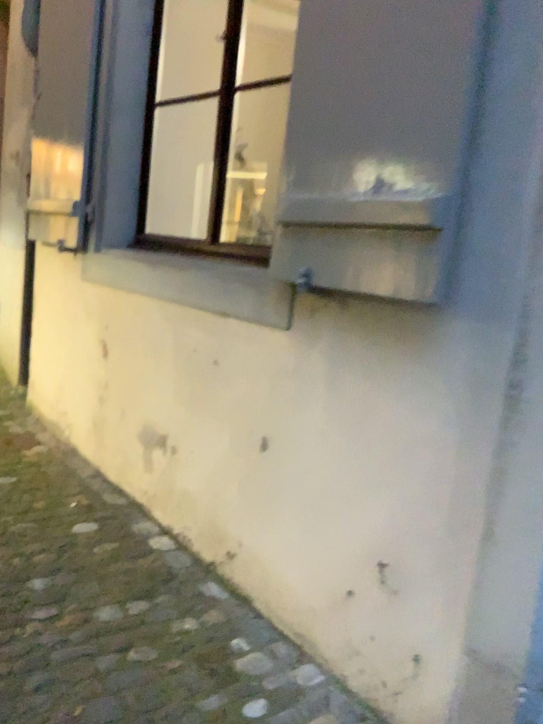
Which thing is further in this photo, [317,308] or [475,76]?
[317,308]

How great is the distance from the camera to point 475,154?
1522mm

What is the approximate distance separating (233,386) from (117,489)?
93 centimetres

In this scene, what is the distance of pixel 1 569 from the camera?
2.25m

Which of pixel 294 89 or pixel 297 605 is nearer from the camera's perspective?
pixel 294 89

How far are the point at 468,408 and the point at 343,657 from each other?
2.71 ft

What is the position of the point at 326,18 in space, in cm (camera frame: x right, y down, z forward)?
(15, -91, 180)

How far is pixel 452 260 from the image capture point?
1.55 metres

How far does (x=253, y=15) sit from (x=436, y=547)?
10.9 feet

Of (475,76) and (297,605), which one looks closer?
(475,76)

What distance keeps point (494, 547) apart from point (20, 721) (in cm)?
116

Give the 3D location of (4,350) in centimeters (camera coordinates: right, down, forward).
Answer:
(-156, -7, 397)

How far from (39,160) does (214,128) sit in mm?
1072

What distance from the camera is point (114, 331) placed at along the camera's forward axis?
9.61ft

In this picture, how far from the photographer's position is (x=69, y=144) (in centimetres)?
317

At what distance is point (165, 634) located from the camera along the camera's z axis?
2.02m

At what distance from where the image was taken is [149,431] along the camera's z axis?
8.92 ft

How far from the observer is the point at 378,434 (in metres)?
1.79

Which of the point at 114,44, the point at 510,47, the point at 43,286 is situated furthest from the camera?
the point at 43,286

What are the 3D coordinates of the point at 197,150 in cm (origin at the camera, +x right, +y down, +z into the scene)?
(-36, -103, 331)

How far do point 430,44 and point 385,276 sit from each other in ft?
1.73

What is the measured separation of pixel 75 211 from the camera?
3.10 m

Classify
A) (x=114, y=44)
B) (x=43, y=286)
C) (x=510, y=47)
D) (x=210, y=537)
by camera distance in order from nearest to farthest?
(x=510, y=47), (x=210, y=537), (x=114, y=44), (x=43, y=286)
